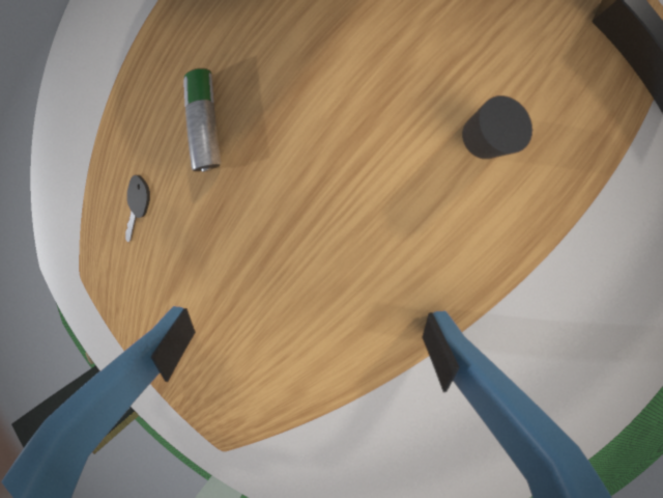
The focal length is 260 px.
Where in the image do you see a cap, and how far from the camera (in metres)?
[497,129], 0.054 metres

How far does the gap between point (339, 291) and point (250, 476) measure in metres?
0.296

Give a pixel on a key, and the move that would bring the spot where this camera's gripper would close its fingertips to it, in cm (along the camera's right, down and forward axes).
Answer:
(137, 201), offset (-11.7, -6.2, 3.7)

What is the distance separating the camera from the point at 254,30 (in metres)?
0.088

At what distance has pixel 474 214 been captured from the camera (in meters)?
0.085

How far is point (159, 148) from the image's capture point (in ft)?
0.401

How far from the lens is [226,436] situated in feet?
0.626

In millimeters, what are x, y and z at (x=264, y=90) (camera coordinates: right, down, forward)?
(-29, -69, 96)

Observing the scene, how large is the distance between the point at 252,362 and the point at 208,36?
0.619 feet

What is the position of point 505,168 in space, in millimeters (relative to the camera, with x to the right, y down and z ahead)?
(64, -29, 77)

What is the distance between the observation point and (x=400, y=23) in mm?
72

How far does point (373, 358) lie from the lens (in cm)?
11.5

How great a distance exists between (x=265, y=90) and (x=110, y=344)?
1.167ft

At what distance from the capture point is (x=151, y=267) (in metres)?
0.150

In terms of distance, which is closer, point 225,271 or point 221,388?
point 225,271

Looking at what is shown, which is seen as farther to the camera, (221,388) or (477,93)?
(221,388)

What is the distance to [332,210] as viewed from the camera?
0.102m

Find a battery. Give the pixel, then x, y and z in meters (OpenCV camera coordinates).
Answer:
[201, 120], at (-0.058, -0.057, 0.095)

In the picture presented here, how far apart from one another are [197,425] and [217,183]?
25.6 centimetres

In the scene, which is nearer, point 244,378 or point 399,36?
point 399,36
